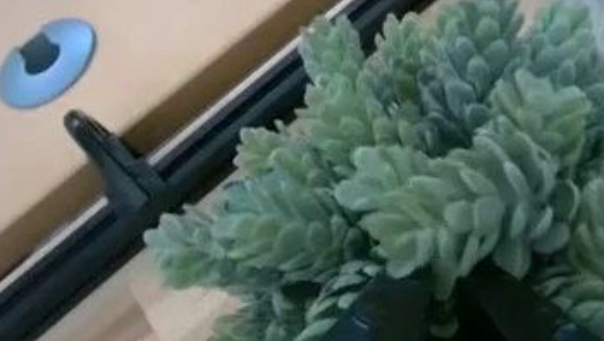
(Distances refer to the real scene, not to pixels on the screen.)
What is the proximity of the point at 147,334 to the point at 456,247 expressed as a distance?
206 mm

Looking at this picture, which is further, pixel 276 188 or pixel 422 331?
pixel 276 188

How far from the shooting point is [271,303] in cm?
11.9

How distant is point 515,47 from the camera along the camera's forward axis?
12.4 cm

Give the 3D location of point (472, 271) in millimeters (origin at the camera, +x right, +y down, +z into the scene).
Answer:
(28, 17, 89)

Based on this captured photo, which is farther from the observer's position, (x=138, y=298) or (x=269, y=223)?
(x=138, y=298)

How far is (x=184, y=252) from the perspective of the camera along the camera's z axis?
0.412 ft

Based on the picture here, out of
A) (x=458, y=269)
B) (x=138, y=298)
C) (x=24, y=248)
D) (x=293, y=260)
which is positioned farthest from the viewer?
(x=24, y=248)

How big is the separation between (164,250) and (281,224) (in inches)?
1.25

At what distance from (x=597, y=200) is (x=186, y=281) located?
0.283 feet

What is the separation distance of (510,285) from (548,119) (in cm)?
3.9

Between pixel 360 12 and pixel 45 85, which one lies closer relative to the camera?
pixel 360 12

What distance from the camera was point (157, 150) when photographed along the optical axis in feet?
0.963

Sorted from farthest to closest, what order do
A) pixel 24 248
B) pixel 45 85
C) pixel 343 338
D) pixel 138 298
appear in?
pixel 45 85, pixel 24 248, pixel 138 298, pixel 343 338

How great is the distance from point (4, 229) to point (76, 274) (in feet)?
0.229

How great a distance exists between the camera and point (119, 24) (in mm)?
388

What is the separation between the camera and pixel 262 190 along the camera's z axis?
0.117 meters

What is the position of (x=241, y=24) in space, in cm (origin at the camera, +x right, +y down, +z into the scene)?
(-3.5, -8.8, 34.3)

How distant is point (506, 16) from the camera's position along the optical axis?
127 mm

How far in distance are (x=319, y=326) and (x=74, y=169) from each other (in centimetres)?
26.5

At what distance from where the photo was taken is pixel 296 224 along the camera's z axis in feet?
0.366

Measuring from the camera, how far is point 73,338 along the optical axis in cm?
28.0

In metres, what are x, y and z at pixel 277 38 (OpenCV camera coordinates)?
(-0.013, -0.080, 0.342)
